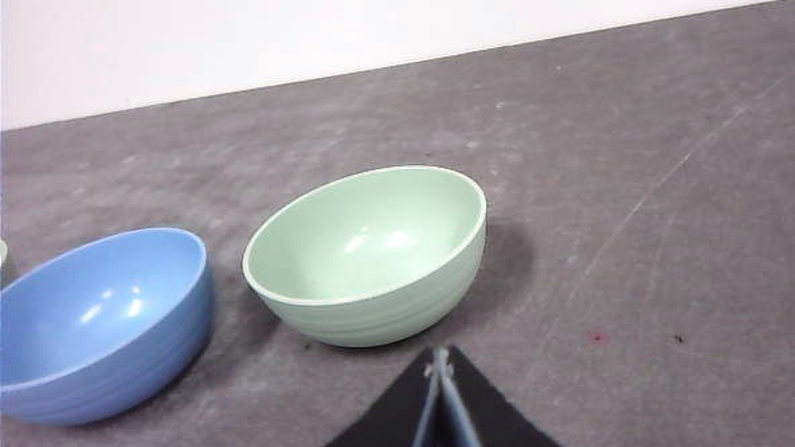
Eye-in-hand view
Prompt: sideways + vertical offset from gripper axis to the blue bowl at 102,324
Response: Move 21.3 cm left and 11.3 cm down.

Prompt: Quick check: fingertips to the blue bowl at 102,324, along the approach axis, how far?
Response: Approximately 23.5 cm.

